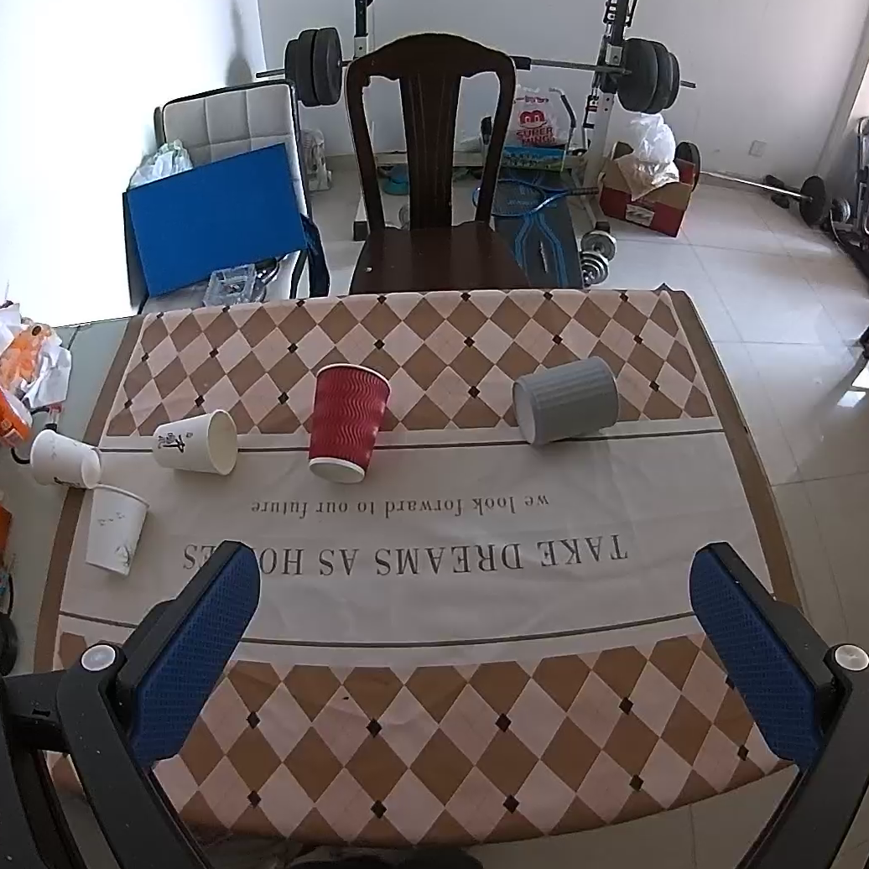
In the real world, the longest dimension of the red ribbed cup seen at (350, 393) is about 5.0 inches.
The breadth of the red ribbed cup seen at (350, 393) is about 2.9 inches.
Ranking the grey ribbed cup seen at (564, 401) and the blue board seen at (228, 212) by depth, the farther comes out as the blue board.
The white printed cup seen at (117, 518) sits 17.8 inches from the camera.
